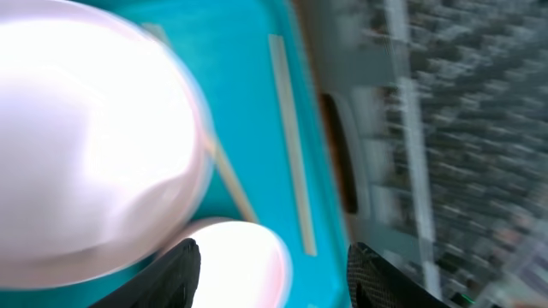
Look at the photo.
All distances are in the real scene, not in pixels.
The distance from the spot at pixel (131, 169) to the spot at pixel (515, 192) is 25 in.
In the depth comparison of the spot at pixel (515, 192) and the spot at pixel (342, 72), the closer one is the spot at pixel (342, 72).
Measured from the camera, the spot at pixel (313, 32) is 11 in away.
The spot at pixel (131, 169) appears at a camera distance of 9 in.
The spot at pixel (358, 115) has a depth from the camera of 11 in.
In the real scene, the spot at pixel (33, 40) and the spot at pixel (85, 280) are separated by 7 in, point to point.
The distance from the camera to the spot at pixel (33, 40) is 7 in.
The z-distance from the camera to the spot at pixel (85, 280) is 8 in.
